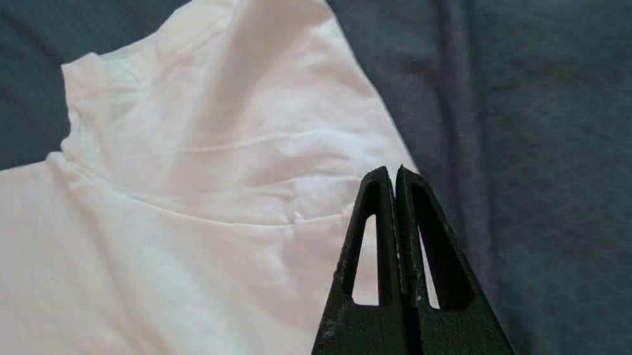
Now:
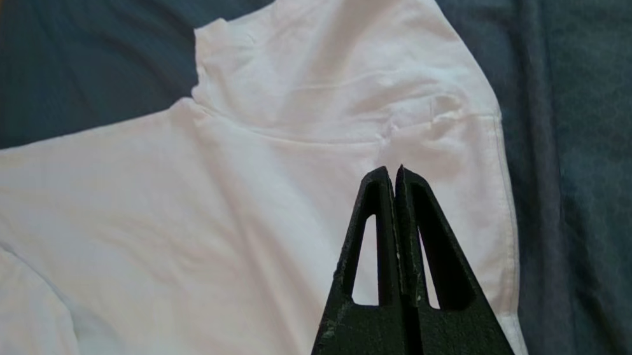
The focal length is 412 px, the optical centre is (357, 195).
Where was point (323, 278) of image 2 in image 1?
out of view
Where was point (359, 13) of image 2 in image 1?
[254, 54]
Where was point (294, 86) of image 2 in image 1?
[184, 145]
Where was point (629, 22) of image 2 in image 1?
[583, 80]
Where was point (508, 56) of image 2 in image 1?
[436, 121]
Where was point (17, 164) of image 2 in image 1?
out of view
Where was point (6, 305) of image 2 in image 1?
out of view
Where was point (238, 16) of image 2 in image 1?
[117, 47]
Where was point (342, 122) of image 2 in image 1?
[241, 195]
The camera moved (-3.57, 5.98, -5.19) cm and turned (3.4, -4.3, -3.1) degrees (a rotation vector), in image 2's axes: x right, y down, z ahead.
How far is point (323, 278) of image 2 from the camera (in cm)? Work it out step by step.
In image 1: out of view, so can't triangulate
Estimated depth: about 25.8 cm
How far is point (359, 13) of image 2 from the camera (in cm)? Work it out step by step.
In image 1: (254, 54)
Lens distortion: small
Without the rotation = (254, 54) rotated by (-3.4, 4.3, 3.1) degrees = (295, 78)
Shift in y = 78 - 13 = 65 px
Pixels from centre = 78 - 195 = -117 px
Depth = (focal length * move down - pixels from centre * move ahead) / shift = (412 * 5.98 - (-117) * (-5.19)) / 65 = (2463.76 - 607.23) / 65 = 1856.53 / 65 = 28.6 cm
